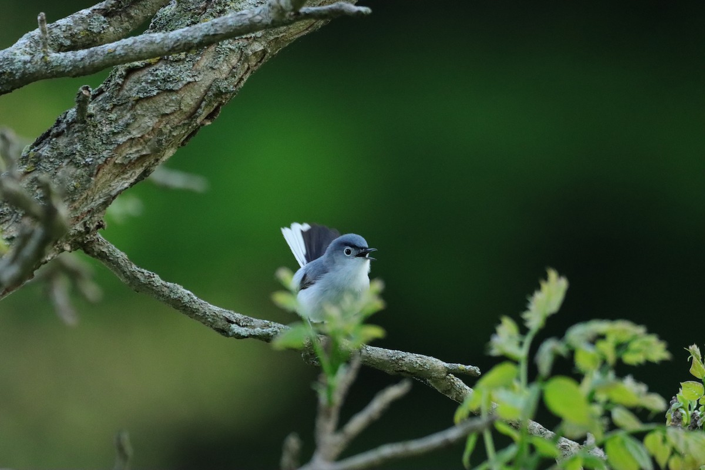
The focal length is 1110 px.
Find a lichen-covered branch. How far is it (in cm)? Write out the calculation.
Location: (271, 329)
Opposite edges: (84, 251), (599, 452)
Size in the image = sqrt((599 - 84)**2 + (452 - 251)**2) = 553 px
Physical size ~ 27.5 cm
Distance from the camera = focal length * physical size / size in the image = 1110 * 27.5 / 553 = 55.2 cm
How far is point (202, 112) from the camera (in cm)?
54.1
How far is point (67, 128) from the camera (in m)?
0.53
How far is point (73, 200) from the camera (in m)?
0.52
